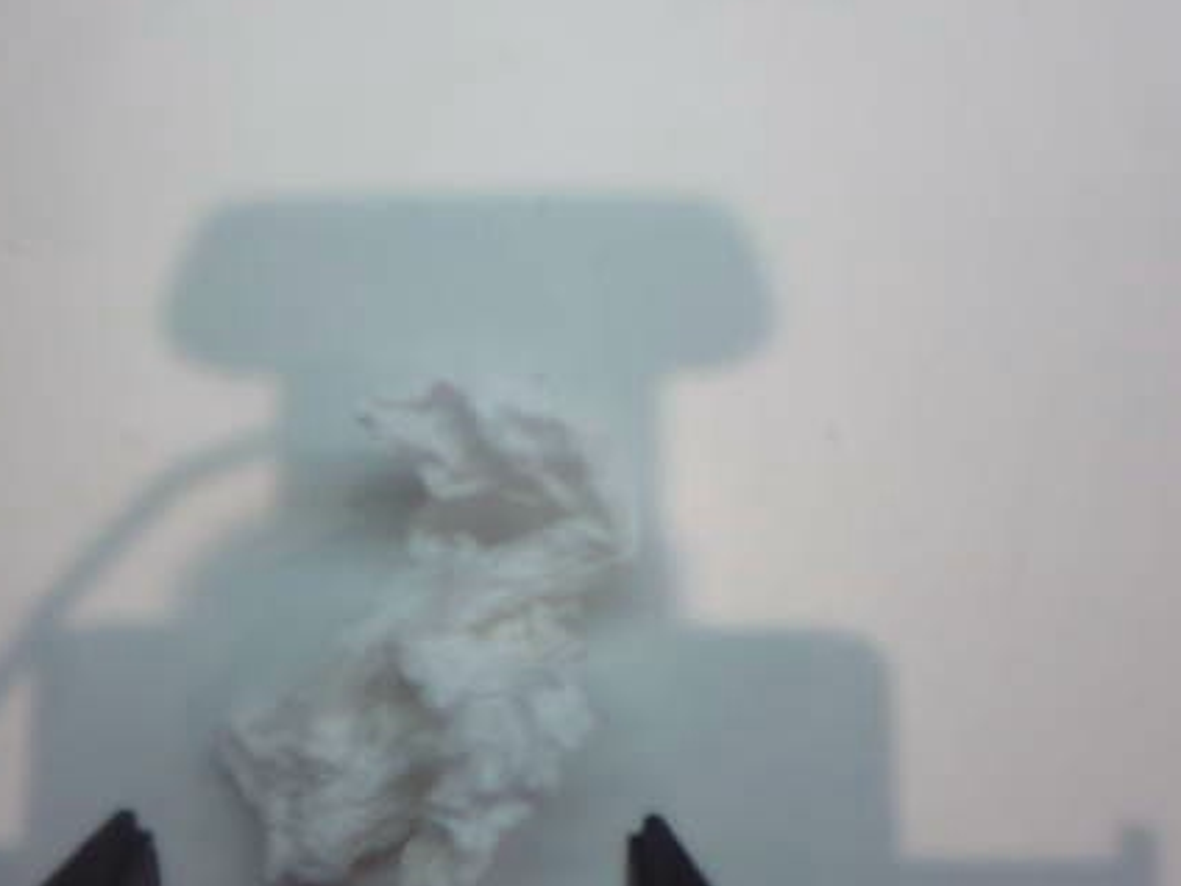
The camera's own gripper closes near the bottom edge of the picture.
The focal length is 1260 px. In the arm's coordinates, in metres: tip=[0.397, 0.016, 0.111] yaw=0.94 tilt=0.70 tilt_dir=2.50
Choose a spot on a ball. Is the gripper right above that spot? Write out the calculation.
Ball: pixel (447, 667)
Where the gripper would land: (449, 730)
Gap right in the image ≈ -0.001 m
Gap up in the image ≈ 0.008 m
Image right, in the arm's axes = (cos(yaw), sin(yaw)) = (cos(0.94), sin(0.94)) = (0.590, 0.808)
Image up, in the arm's axes = (-sin(yaw), cos(yaw)) = (-0.808, 0.590)
Move = gap right × image right + gap up × image up = -0.001 × (0.590, 0.808) + 0.008 × (-0.808, 0.590) = (-0.007, 0.004) m
Goal = tip + move = (0.397, 0.016) + (-0.007, 0.004) = (0.390, 0.020) m
Length of the move = √((-0.007)² + 0.004²) = 0.008 m
Lined up (within 0.02 m)? 0.008 < 0.02, so yes
